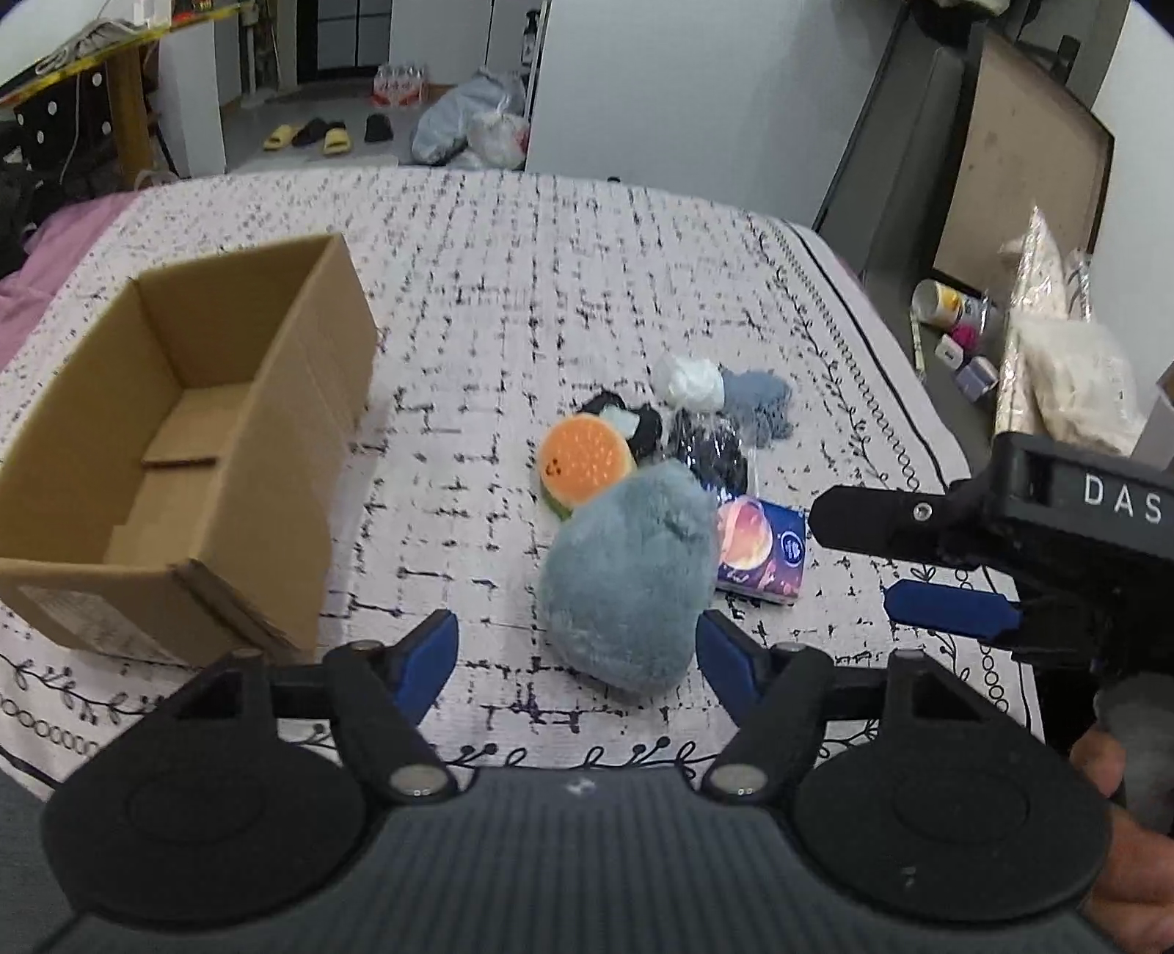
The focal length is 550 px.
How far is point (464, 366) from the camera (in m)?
0.353
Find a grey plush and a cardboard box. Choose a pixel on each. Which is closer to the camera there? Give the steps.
Grey plush: pixel (625, 588), depth ≈ 20.2 cm
Cardboard box: pixel (169, 475), depth ≈ 25.3 cm
Compare the depths: 20.2 < 25.3
Closer to the camera: grey plush
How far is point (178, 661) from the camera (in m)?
0.182
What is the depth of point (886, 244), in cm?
60.5
